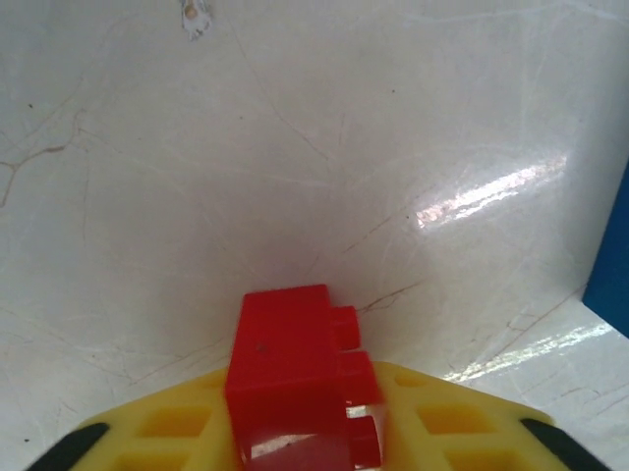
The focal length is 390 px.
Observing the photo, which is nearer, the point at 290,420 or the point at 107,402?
the point at 290,420

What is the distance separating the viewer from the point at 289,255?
0.086 m

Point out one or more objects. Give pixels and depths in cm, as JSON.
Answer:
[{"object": "red brick", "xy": [292, 358], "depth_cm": 6.9}]

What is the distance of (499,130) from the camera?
3.02 inches

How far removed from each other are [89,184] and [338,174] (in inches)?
2.03

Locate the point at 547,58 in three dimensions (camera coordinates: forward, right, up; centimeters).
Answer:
(7.2, 4.5, 3.4)

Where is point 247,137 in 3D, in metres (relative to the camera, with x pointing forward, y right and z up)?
(0.077, -0.012, 0.020)

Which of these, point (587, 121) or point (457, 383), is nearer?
point (587, 121)

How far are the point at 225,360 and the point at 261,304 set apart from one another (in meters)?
0.022

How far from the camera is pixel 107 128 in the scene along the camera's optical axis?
0.075 m

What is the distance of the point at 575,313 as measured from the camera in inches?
3.63

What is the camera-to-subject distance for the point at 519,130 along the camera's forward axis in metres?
0.077

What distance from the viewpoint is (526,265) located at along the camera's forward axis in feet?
0.287

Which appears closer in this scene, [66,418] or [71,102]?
[71,102]

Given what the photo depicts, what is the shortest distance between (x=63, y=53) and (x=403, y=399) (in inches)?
3.51

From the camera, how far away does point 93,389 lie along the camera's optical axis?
0.323 ft

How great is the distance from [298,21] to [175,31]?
0.022 metres

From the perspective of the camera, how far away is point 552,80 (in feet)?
0.241
